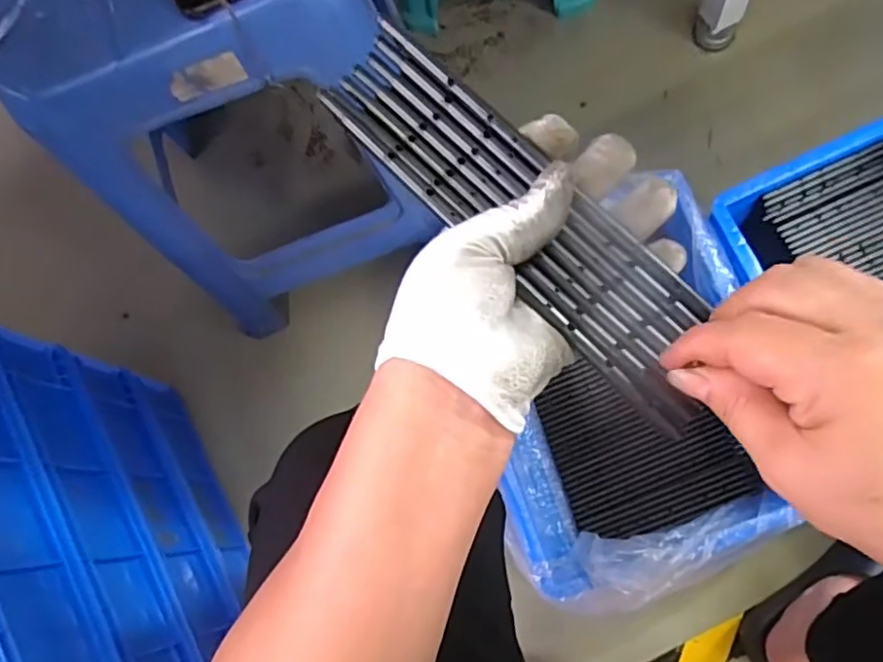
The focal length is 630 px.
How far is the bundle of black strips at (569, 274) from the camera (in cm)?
28.7
